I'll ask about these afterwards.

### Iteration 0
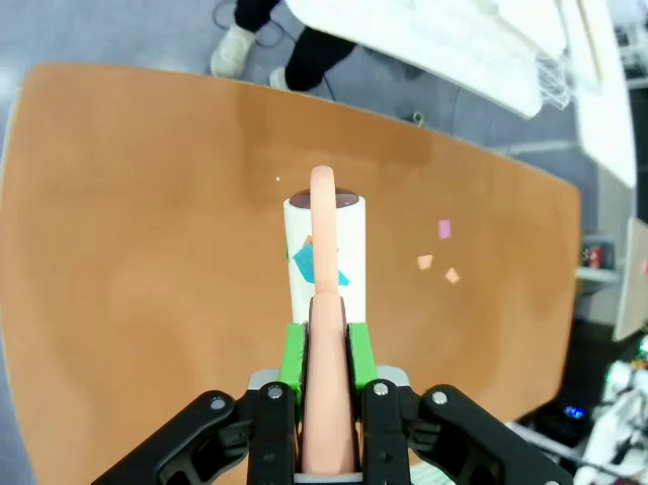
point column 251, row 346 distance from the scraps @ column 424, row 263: 292mm
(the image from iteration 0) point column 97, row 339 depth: 347mm
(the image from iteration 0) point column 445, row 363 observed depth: 598mm

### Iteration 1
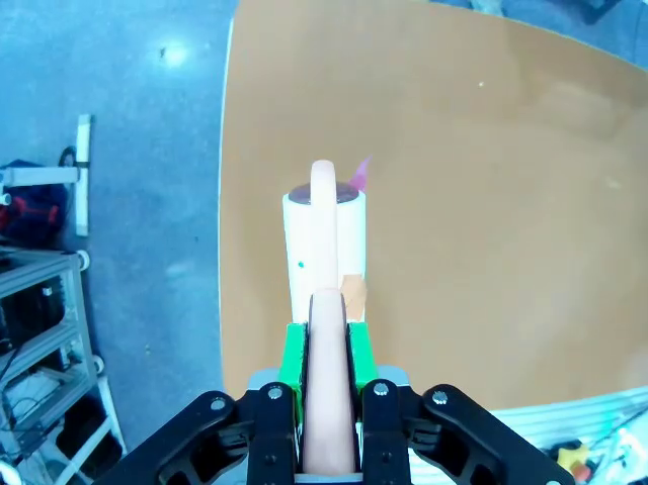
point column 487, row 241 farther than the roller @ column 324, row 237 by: 313mm

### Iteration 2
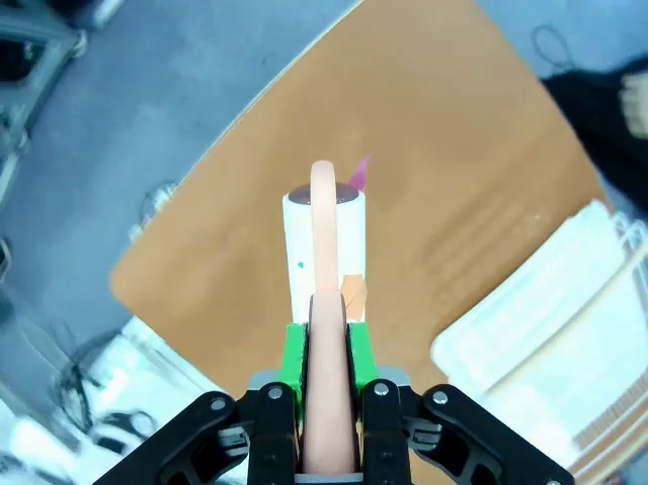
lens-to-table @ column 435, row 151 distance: 399mm

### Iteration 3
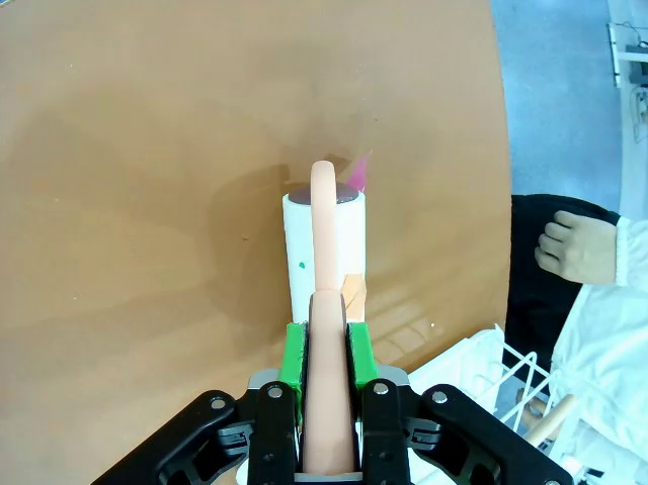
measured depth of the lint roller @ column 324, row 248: 155mm
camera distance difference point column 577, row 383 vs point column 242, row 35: 283mm
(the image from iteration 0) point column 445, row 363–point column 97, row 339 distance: 540mm
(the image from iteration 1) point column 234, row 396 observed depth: 513mm
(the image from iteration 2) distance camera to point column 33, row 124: 1081mm
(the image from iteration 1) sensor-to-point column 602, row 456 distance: 551mm
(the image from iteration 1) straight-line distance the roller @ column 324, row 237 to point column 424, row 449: 91mm
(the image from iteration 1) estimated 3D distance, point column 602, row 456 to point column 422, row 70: 875mm
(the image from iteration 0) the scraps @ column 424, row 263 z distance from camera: 558mm
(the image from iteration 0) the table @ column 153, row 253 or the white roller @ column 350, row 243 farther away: the table
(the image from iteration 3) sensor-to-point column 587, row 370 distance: 448mm
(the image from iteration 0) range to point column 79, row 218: 335mm
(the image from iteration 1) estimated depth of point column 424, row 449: 95mm
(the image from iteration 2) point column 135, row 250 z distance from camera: 433mm
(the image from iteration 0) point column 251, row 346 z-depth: 435mm
